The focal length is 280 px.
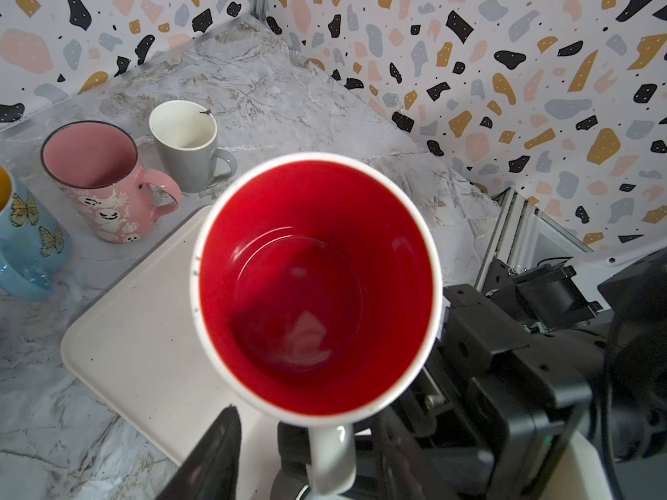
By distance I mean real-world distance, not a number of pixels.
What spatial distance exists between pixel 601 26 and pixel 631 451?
632 millimetres

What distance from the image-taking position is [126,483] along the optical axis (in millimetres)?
265

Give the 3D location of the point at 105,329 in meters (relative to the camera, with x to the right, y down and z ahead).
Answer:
(-0.275, 0.090, 0.310)

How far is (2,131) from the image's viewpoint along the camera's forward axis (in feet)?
1.252

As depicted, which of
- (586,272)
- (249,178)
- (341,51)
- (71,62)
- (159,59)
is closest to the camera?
(249,178)

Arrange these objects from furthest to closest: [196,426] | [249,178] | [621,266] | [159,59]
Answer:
[159,59]
[621,266]
[196,426]
[249,178]

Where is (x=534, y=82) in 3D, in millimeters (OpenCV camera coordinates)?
(371, -291, 578)

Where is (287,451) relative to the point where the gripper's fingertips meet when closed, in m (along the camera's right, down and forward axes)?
(-0.010, 0.025, 0.024)

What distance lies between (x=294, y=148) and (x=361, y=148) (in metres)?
0.145

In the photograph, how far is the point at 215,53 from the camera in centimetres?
57.2

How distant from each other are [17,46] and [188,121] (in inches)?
9.99

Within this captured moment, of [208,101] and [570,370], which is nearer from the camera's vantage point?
[570,370]

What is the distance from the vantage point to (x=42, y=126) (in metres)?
0.389

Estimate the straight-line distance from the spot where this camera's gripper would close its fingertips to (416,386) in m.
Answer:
0.062

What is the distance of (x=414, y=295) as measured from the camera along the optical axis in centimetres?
10.9

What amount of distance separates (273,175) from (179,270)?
33.2cm

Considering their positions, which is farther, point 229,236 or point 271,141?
point 271,141

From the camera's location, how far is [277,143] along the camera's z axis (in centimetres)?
52.6

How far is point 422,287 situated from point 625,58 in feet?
2.194

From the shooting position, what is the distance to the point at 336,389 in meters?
0.105

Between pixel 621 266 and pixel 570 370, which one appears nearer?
pixel 570 370

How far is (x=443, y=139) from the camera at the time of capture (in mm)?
711

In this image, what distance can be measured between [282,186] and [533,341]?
110 millimetres

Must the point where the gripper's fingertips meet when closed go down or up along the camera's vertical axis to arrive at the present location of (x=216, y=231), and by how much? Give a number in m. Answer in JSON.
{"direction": "up", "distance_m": 0.061}

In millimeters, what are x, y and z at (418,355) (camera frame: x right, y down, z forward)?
(27, 32, 93)

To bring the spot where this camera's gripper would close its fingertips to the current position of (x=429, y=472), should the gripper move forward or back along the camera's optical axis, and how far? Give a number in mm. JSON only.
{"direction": "back", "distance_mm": 27}

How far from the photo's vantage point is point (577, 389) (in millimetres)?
96
